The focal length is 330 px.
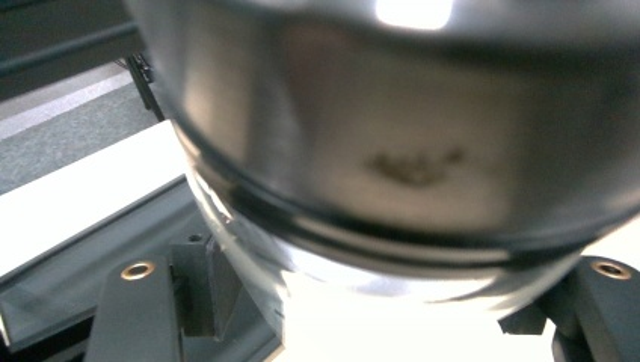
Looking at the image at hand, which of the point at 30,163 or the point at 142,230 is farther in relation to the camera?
the point at 30,163

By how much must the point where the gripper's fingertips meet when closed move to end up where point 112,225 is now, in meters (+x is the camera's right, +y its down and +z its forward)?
(-0.226, 0.039, 0.226)

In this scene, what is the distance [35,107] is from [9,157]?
0.977ft

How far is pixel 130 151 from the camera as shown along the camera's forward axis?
39.7cm

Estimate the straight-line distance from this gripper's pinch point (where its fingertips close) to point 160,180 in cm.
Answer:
32.3

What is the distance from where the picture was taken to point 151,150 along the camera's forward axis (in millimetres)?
400

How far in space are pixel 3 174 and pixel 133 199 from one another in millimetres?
1325

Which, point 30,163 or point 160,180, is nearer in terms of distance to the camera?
point 160,180

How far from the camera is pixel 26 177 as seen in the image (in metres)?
1.229

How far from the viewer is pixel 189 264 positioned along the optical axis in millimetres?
73

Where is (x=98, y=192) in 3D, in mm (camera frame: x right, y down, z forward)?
(-246, 12, 362)

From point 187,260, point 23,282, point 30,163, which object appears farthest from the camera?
point 30,163

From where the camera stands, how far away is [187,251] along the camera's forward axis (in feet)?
0.237

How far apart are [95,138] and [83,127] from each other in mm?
95

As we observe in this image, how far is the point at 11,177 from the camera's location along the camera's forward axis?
1226 mm

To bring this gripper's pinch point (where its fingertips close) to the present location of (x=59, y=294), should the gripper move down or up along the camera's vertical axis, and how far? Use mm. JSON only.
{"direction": "down", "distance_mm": 97}

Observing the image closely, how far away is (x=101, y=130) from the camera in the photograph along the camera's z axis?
4.540ft

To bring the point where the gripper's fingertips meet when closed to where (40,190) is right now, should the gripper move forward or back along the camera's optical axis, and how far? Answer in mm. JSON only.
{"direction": "forward", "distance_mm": 248}

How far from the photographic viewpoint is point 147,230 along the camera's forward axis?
33.7 cm

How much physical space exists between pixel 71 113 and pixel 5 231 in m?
1.392

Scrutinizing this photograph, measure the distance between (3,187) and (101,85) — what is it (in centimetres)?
61.2

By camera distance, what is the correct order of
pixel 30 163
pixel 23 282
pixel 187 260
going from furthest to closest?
pixel 30 163
pixel 23 282
pixel 187 260

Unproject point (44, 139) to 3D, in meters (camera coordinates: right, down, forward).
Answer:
(-1.138, -0.173, 1.341)

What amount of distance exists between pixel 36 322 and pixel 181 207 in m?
0.153

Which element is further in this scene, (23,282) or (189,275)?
(23,282)

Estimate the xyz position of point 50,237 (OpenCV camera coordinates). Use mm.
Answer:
(-274, 57, 330)

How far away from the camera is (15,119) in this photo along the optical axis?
1.400m
